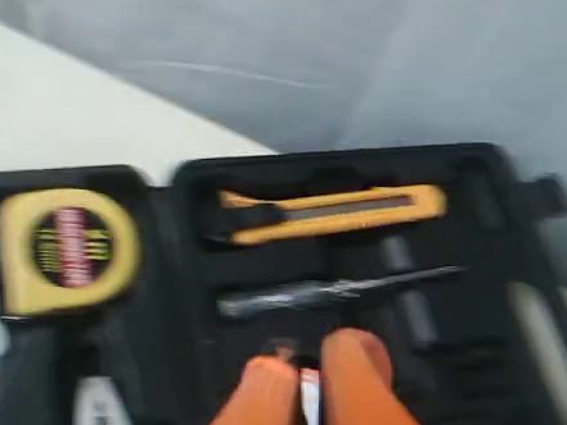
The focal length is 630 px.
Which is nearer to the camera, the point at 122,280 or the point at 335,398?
the point at 335,398

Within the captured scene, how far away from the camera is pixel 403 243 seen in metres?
0.349

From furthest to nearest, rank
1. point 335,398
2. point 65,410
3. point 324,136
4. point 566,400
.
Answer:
point 324,136 > point 566,400 > point 65,410 > point 335,398

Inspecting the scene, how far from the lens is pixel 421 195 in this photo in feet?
1.190

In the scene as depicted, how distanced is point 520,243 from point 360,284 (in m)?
0.106

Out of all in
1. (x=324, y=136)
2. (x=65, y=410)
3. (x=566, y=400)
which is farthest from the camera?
(x=324, y=136)

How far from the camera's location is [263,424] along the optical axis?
0.275 feet

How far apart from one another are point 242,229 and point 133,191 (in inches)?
2.27

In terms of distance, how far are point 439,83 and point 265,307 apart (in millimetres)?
164

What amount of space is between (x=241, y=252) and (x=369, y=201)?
0.079m

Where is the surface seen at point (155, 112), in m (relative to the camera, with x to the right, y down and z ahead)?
(-0.075, -0.059, 0.378)

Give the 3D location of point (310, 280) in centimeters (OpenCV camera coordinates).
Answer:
(1.4, 3.6, 33.1)

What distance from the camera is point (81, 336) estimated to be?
0.956 feet

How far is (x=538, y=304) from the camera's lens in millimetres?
370

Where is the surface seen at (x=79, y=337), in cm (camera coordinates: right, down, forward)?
(-9.1, 5.6, 29.1)

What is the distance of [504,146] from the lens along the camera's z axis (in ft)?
1.272

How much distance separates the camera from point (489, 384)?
32.9cm

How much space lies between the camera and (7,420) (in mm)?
272

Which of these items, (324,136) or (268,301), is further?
(324,136)

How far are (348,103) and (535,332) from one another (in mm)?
182

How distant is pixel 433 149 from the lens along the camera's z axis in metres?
0.378

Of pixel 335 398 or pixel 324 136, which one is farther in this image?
pixel 324 136

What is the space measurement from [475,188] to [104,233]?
0.214 m
